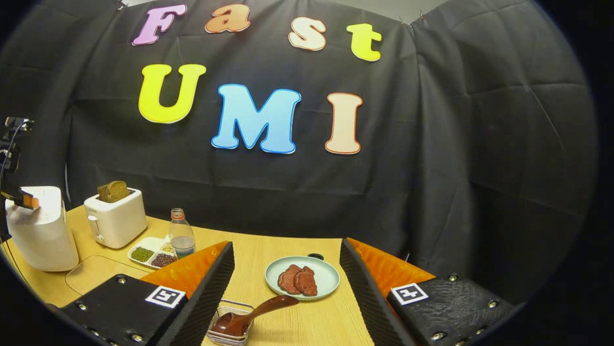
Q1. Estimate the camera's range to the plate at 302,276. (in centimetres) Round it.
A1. ~49 centimetres

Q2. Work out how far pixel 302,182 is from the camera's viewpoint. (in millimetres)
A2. ~862 millimetres

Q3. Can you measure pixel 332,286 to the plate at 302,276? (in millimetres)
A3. ~83 millimetres

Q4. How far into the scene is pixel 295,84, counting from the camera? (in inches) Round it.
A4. ~33 inches

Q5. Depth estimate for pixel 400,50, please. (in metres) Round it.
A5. ~0.88 metres

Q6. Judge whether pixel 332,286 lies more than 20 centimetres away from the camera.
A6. yes

